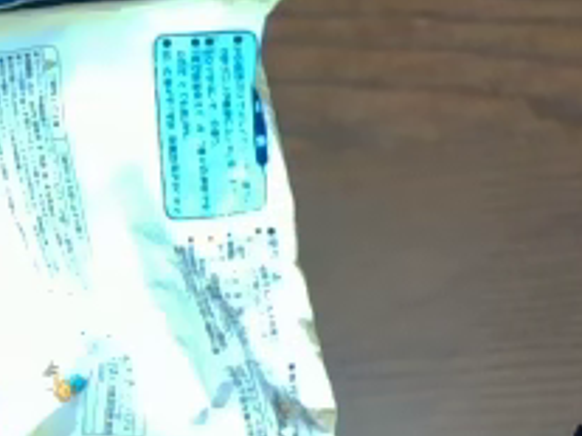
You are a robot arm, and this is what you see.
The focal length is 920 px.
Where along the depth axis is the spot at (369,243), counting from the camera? 0.33 metres.
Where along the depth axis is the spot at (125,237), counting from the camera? 0.28 metres.
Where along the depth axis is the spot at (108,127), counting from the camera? 0.28 metres.
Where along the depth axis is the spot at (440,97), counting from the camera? 0.34 metres.
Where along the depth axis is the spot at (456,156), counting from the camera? 0.34 metres.
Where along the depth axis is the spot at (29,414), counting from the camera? 0.28 metres.
